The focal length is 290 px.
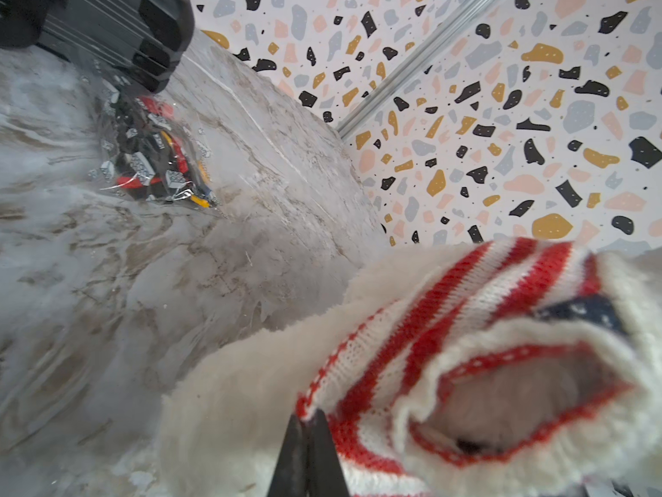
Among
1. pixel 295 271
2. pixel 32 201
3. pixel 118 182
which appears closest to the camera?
pixel 32 201

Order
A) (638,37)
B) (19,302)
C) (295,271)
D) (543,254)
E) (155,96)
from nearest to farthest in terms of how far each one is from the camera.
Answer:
(543,254) < (19,302) < (155,96) < (295,271) < (638,37)

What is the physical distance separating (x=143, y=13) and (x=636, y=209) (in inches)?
32.96

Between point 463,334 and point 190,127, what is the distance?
1.171ft

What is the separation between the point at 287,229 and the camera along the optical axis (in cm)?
39.8

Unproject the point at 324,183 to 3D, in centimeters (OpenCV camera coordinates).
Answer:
(-1.6, -11.7, 58.1)

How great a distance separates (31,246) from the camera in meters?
0.16

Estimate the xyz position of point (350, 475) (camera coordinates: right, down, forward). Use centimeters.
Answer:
(0.6, 6.6, 8.8)

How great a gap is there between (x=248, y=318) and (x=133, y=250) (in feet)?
0.37

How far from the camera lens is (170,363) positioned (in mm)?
196

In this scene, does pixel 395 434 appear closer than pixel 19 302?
Yes

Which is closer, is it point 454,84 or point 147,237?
point 147,237

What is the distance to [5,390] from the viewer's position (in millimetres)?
127

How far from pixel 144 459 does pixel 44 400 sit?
0.205 ft

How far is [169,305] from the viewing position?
0.21 meters

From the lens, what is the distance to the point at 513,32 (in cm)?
71.8

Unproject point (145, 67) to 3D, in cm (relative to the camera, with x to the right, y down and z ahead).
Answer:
(-17.5, -15.7, 26.6)

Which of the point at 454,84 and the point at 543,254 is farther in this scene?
the point at 454,84

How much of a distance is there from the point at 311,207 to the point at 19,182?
359 millimetres

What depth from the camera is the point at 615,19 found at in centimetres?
64.8

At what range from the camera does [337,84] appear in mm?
756

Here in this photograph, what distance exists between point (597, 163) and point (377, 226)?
446 mm

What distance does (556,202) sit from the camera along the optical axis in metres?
0.67
